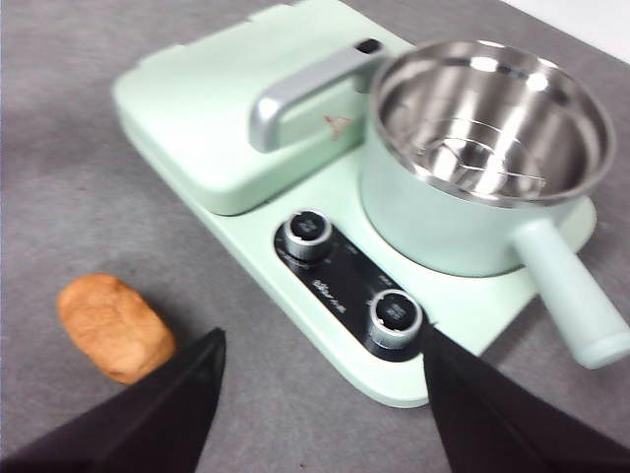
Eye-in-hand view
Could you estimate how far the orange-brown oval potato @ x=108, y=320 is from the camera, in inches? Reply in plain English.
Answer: That's 11.8 inches.
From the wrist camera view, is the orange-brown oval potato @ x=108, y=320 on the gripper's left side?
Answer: yes
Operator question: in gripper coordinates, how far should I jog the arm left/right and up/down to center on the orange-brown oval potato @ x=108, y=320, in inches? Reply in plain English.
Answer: It's 5.7 inches to the left and 3.6 inches down in the gripper's frame.
